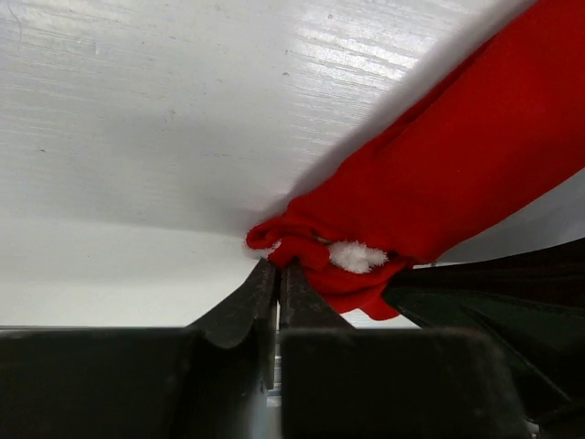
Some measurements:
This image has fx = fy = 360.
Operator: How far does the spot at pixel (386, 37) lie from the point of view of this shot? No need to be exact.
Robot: Roughly 10 cm from the viewpoint.
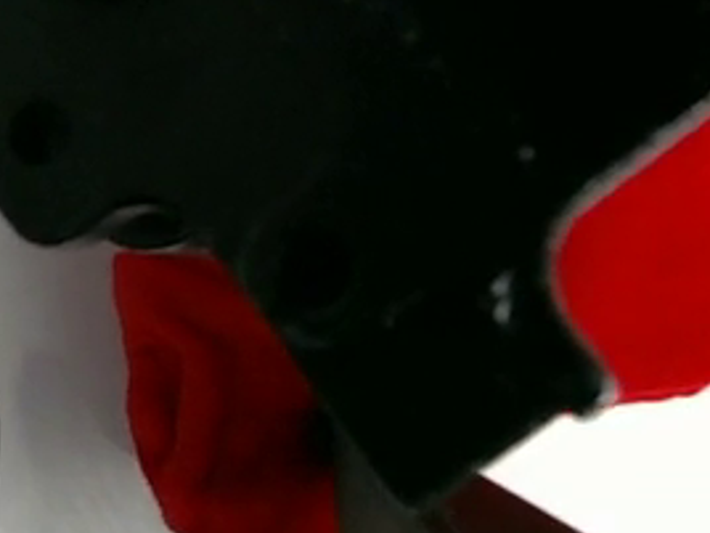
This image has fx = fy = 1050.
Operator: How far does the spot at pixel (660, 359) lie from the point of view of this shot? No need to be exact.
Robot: Roughly 18 cm from the viewpoint.
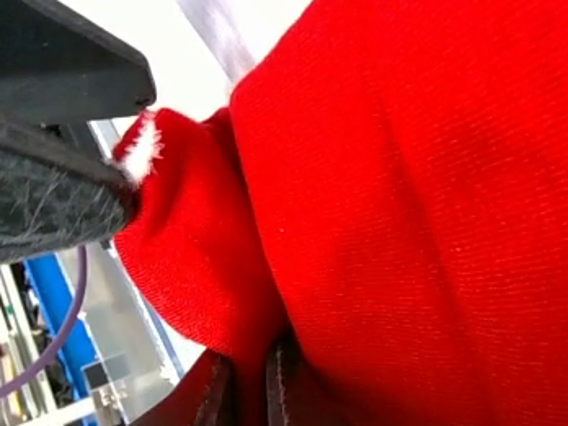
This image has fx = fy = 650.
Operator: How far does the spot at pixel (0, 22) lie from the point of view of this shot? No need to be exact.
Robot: Roughly 15 cm from the viewpoint.
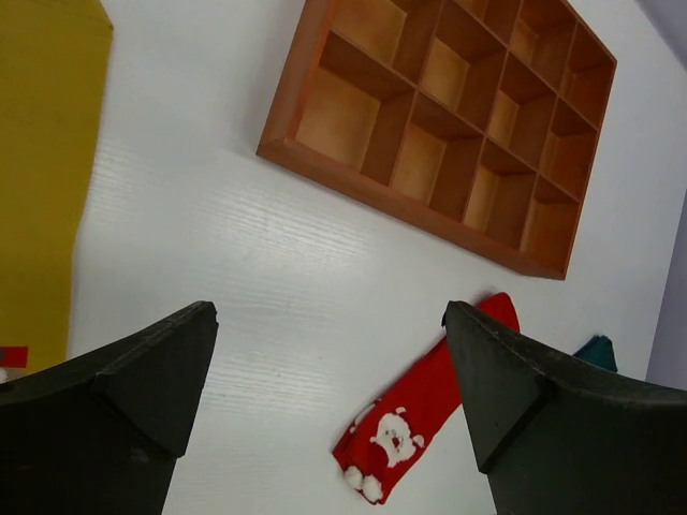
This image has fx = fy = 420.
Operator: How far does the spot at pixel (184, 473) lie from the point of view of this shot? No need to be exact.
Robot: Roughly 30 cm from the viewpoint.
